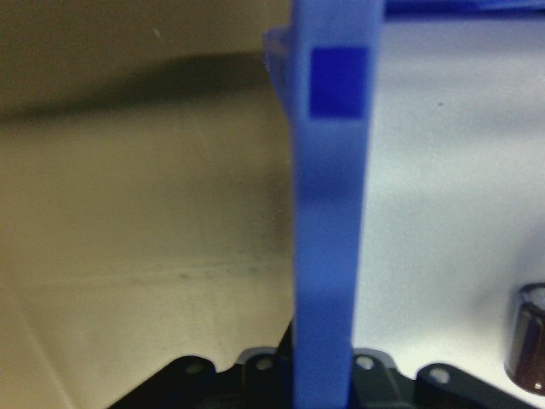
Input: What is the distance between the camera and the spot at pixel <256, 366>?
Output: 0.111 m.
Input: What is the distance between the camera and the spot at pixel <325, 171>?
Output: 0.072 m.
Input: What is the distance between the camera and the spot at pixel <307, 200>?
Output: 0.074 m.
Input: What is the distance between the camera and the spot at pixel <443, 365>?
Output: 0.108 m.
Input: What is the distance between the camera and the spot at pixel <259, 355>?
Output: 0.116 m.
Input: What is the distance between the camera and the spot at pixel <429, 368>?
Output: 0.107 m.
